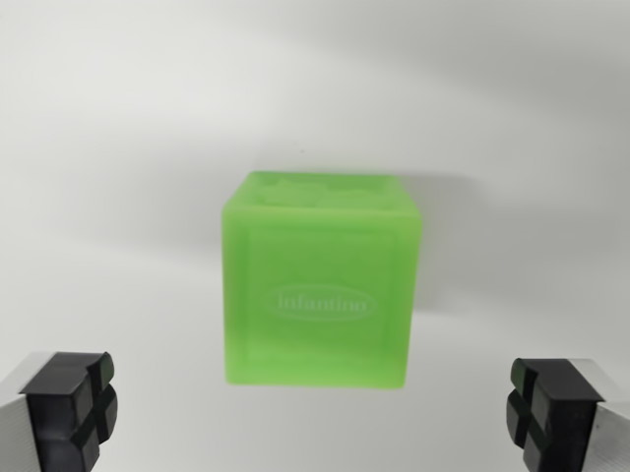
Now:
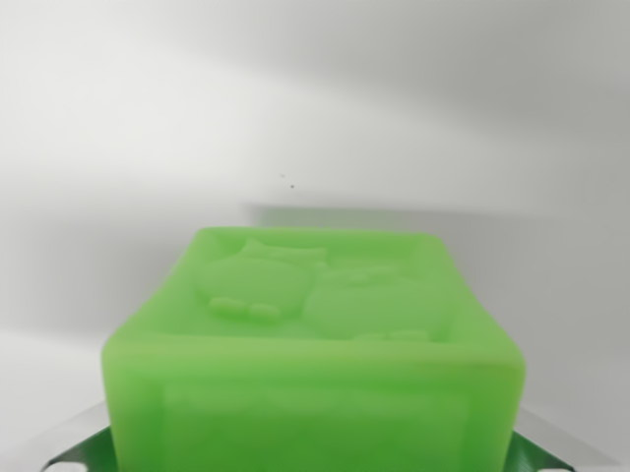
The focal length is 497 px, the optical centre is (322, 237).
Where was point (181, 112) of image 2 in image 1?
[226, 97]
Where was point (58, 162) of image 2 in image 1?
[139, 133]
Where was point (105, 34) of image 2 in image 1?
[175, 43]
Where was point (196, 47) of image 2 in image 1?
[238, 52]
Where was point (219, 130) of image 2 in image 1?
[252, 110]
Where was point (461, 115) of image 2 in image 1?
[422, 99]
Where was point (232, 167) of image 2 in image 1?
[261, 137]
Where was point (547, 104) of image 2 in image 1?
[482, 92]
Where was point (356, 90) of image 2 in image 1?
[349, 82]
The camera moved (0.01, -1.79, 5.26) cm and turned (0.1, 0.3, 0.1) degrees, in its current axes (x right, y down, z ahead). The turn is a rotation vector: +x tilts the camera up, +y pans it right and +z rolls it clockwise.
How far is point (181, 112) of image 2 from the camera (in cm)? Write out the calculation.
In image 1: (226, 97)
Lens distortion: small
With the camera's turn undone = (226, 97) rotated by (-0.1, -0.3, -0.1) degrees = (223, 98)
Disparity in x = 223 - 181 = 42 px
Pixels from centre = 223 - 322 = -99 px
Depth = (focal length * move right - pixels from centre * move ahead) / disparity = (497 * 0.01 - (-99) * 5.26) / 42 = (4.97 - (-520.74)) / 42 = 525.71 / 42 = 12.5 cm
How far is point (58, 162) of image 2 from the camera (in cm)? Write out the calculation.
In image 1: (139, 133)
Lens distortion: small
With the camera's turn undone = (139, 133) rotated by (-0.1, -0.3, -0.1) degrees = (136, 134)
Disparity in x = 136 - 58 = 78 px
Pixels from centre = 136 - 322 = -186 px
Depth = (focal length * move right - pixels from centre * move ahead) / disparity = (497 * 0.01 - (-186) * 5.26) / 78 = (4.97 - (-978.36)) / 78 = 983.33 / 78 = 12.6 cm
